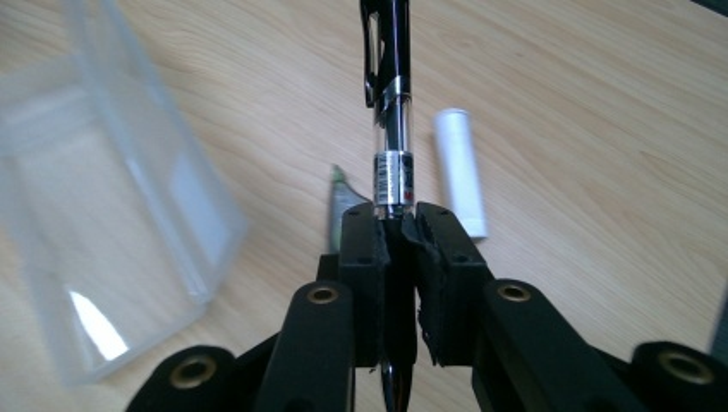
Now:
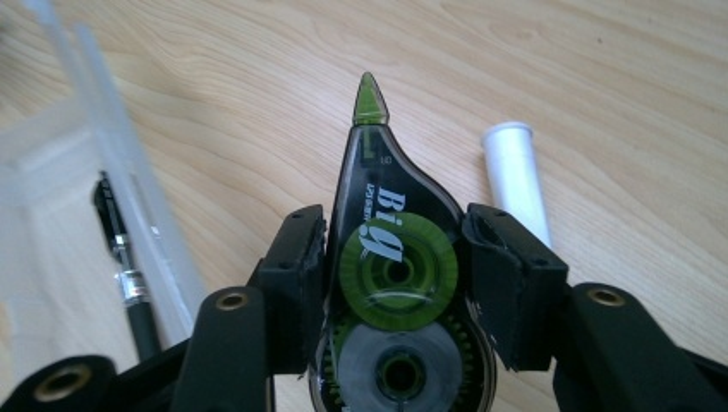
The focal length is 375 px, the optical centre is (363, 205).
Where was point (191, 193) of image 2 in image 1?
[185, 152]
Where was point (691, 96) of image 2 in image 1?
[578, 102]
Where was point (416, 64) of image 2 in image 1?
hidden
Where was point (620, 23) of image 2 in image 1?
[534, 43]
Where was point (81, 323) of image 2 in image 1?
[83, 260]
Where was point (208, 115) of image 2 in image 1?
[198, 86]
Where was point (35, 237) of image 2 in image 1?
[26, 185]
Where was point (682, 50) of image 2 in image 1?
[574, 68]
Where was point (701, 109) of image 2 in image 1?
[584, 111]
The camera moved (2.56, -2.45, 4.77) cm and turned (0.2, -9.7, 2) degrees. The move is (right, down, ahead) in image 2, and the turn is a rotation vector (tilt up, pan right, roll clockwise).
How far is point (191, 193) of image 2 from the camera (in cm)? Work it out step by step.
In image 1: (185, 152)
Lens distortion: small
Without the rotation = (185, 152) rotated by (-0.2, 9.7, -2) degrees = (256, 161)
Parallax in x = 256 - 191 = 65 px
Pixels from centre = 256 - 363 = -107 px
Depth = (focal length * move right - pixels from centre * move ahead) / parallax = (375 * 2.56 - (-107) * 4.77) / 65 = (960 - (-510.39)) / 65 = 1470.39 / 65 = 22.6 cm
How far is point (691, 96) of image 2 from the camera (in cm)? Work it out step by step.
In image 1: (578, 102)
Lens distortion: small
Without the rotation = (578, 102) rotated by (-0.2, 9.7, -2) degrees = (668, 81)
Parallax in x = 668 - 691 = -23 px
Pixels from centre = 668 - 363 = 305 px
Depth = (focal length * move right - pixels from centre * move ahead) / parallax = (375 * 2.56 - 305 * 4.77) / (-23) = (960 - 1454.85) / (-23) = -494.85 / (-23) = 21.5 cm
